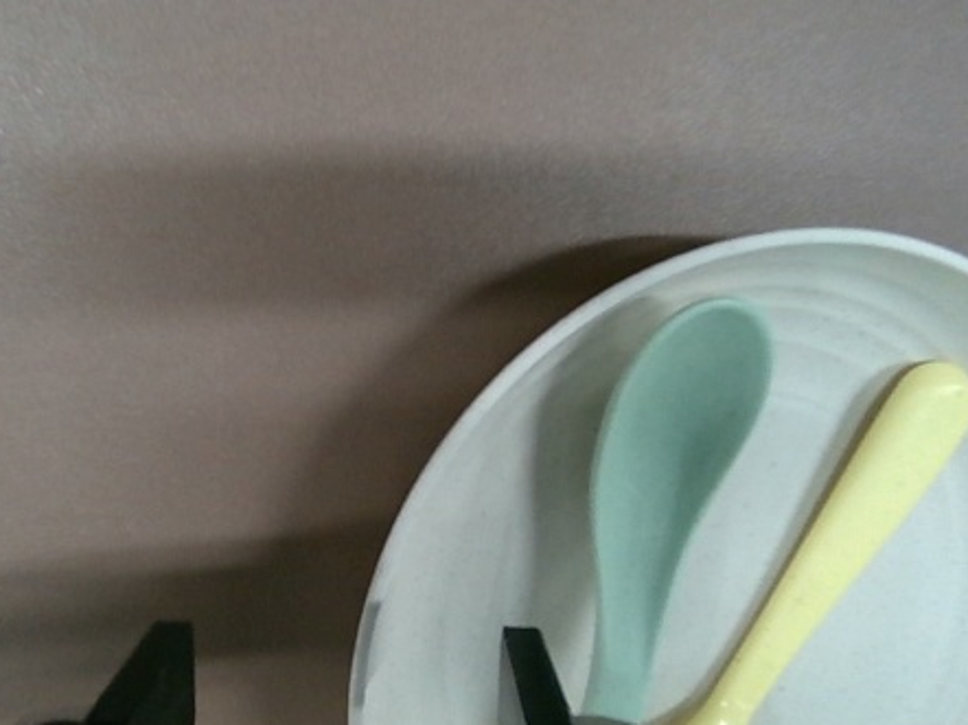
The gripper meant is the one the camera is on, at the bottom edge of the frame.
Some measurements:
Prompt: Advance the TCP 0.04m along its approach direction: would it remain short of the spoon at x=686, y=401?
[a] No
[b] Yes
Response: a

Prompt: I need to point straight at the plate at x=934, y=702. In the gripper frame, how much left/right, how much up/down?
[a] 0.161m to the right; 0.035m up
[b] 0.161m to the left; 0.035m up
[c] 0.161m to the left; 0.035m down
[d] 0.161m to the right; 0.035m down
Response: d

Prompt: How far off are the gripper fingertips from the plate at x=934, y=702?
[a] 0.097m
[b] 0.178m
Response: b

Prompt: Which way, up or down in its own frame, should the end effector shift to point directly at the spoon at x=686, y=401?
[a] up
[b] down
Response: a

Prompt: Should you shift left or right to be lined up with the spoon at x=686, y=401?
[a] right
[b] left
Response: a

